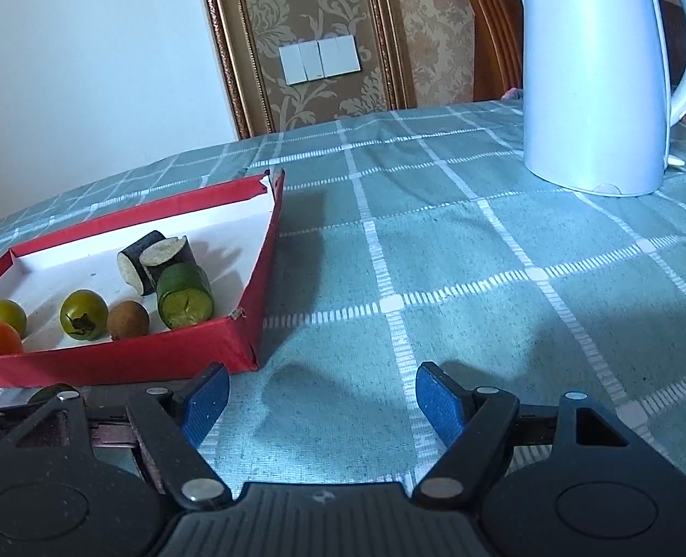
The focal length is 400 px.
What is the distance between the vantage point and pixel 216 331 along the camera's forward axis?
0.173 m

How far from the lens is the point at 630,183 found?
270 mm

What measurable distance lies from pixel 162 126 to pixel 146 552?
0.963 m

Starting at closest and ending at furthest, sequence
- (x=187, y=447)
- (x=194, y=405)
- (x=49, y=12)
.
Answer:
(x=187, y=447), (x=194, y=405), (x=49, y=12)

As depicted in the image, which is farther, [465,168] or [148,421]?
[465,168]

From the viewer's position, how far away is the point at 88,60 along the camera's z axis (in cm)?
69.1

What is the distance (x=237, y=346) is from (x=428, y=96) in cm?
98.1

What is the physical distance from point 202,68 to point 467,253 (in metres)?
0.817

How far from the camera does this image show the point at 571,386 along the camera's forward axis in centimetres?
15.0

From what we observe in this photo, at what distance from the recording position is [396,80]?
87.8cm

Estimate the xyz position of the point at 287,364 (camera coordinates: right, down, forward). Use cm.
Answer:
(-2.7, 4.2, 19.3)

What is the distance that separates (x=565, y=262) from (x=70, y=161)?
1012 mm

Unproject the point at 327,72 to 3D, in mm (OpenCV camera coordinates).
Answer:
(-30, -454, 815)

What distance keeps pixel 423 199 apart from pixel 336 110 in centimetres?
63.5

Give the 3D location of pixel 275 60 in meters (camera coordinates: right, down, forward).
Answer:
(-0.139, -0.463, 0.767)

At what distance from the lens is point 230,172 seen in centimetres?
47.3

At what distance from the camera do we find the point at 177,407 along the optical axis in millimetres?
96

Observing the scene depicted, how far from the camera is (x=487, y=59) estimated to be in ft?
2.845

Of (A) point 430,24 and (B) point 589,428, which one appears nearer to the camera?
(B) point 589,428

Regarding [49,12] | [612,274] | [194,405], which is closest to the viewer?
[194,405]

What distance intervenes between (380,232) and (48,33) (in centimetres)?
93.5

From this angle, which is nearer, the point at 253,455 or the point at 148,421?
the point at 148,421

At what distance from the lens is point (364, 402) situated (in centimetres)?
16.7
